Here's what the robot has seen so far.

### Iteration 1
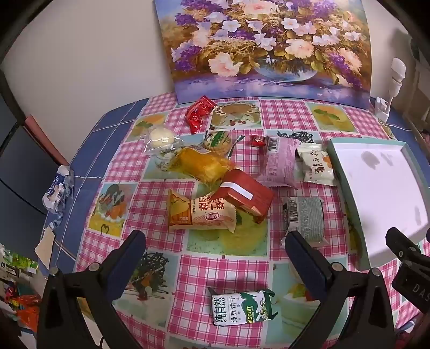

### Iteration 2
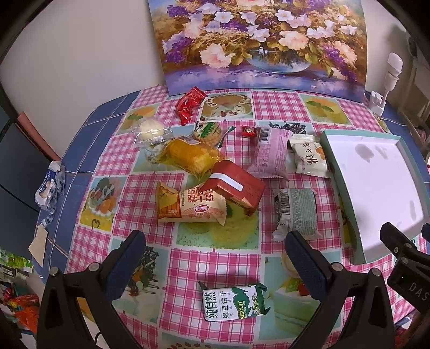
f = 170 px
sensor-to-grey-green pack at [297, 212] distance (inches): 7.1
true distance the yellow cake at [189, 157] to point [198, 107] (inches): 7.5
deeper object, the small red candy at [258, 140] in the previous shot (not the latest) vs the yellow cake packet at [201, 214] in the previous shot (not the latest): small red candy
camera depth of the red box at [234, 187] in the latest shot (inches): 7.9
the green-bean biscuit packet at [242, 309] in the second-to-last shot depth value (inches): 5.5
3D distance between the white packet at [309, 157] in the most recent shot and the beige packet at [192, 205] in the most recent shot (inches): 7.4
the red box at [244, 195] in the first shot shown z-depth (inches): 8.0
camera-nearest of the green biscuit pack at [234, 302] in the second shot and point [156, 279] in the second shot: green biscuit pack at [234, 302] in the second shot
